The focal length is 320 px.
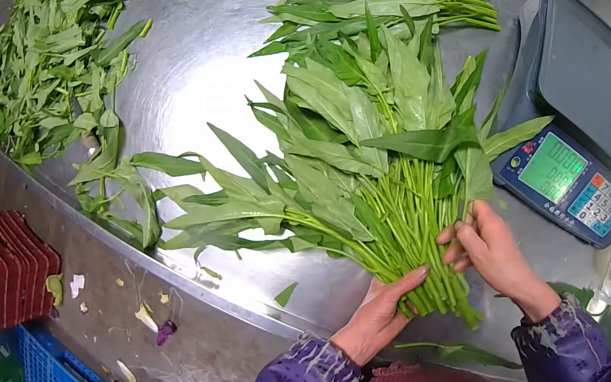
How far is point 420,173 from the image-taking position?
363 millimetres

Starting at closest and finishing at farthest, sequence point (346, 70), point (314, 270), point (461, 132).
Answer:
point (461, 132), point (346, 70), point (314, 270)

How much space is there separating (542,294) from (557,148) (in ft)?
0.73

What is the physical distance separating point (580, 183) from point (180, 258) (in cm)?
61.3

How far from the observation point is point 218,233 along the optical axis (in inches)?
17.11

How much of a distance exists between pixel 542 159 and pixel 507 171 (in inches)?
2.30

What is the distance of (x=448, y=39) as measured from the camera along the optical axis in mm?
437

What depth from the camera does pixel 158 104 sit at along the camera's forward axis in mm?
466

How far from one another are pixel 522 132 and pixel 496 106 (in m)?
0.09

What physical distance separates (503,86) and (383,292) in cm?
37.3

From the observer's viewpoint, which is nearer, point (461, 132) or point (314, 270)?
point (461, 132)

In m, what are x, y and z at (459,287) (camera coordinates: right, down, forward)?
(0.187, 0.118, 0.340)

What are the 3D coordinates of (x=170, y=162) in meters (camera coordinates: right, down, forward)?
(-0.206, -0.045, 0.454)

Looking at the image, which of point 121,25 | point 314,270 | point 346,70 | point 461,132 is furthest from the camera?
point 121,25

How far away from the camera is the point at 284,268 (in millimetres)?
435

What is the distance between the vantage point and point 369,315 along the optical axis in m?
0.34

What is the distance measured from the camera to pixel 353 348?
330 mm

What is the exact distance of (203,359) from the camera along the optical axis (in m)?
1.18

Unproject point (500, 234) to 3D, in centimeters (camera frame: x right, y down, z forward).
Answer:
(19.4, 4.3, 27.1)

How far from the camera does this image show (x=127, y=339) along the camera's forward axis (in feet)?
3.94

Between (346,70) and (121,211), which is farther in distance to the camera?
(121,211)

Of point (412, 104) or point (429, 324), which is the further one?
point (429, 324)

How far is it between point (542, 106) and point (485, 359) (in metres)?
0.38
